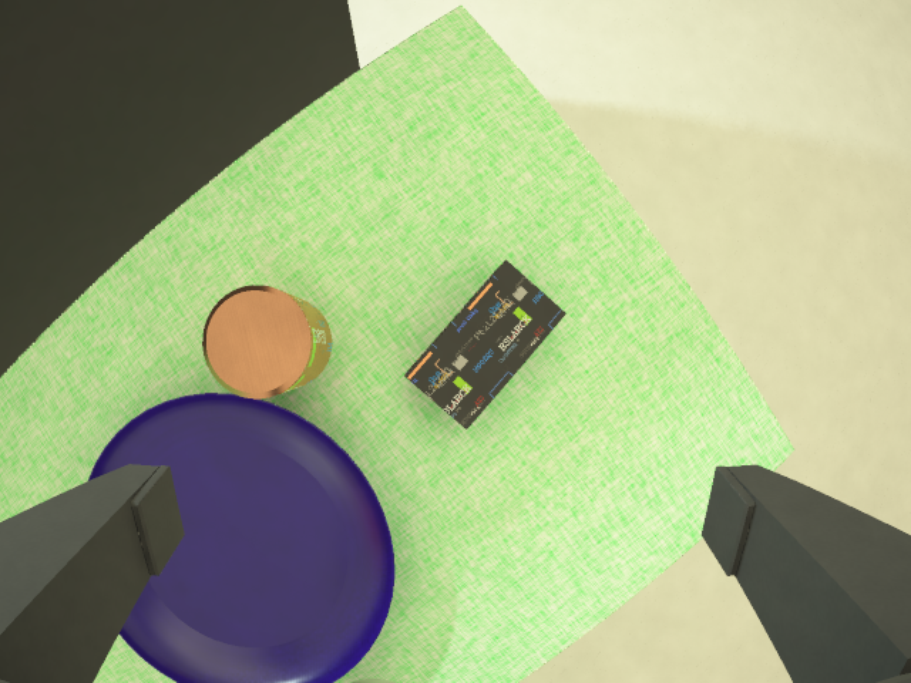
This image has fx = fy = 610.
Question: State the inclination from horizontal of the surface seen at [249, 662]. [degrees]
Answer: 25

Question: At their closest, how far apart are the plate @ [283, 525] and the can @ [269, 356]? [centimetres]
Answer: 0.9

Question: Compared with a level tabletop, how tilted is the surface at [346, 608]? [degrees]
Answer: 24

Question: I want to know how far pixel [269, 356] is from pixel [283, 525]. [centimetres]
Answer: 17.9

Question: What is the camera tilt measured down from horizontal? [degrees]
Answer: 86

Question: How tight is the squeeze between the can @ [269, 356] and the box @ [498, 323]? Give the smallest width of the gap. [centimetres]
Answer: 6.2

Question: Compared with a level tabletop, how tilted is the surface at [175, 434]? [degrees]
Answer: 25

